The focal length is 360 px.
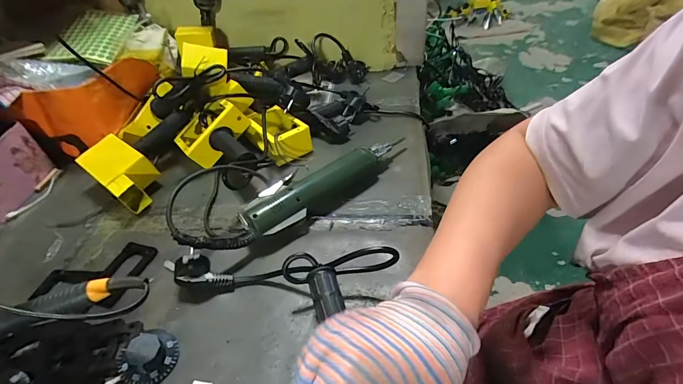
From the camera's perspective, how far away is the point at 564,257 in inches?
47.54

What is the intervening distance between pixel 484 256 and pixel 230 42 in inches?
26.19

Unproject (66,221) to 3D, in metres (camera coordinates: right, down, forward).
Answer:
(-0.372, 0.040, 0.489)

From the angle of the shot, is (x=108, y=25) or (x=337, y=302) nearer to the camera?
(x=337, y=302)

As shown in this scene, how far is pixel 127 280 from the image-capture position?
28.1 centimetres

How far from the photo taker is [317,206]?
0.444 m

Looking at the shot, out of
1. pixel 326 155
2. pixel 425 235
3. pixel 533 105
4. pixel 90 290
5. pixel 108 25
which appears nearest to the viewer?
pixel 90 290

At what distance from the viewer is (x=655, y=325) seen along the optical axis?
201 mm

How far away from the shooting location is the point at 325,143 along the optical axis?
56.0 centimetres

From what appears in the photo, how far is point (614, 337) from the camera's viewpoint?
0.236 meters

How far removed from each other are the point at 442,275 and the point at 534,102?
2.072m

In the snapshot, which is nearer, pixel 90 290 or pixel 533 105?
pixel 90 290

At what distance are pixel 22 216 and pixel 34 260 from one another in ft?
0.375

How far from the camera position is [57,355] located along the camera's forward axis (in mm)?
326

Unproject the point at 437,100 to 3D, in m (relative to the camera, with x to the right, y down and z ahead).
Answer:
(0.394, -0.378, 1.492)

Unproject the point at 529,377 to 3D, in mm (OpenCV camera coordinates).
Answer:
(161, 159, 311)

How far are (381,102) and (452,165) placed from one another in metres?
1.007

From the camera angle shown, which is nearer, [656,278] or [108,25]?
[656,278]

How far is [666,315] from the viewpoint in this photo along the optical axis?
0.198 meters

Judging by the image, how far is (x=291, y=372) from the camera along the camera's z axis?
313 millimetres

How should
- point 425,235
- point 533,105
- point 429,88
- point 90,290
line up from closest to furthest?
point 90,290, point 425,235, point 429,88, point 533,105

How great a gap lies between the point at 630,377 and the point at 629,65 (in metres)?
0.202

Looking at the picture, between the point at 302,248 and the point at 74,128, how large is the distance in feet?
1.433
